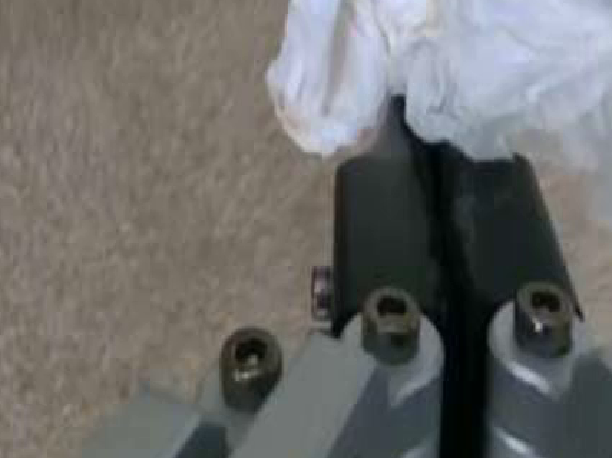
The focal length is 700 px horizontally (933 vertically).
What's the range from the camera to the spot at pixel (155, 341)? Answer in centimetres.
18.4 cm
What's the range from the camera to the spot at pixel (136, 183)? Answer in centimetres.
17.9 cm
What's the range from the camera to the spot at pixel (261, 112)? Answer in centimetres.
18.3 cm
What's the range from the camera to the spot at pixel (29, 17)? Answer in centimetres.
17.1 cm
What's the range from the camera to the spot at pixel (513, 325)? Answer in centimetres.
9.7 cm
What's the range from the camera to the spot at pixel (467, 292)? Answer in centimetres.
10.4 cm
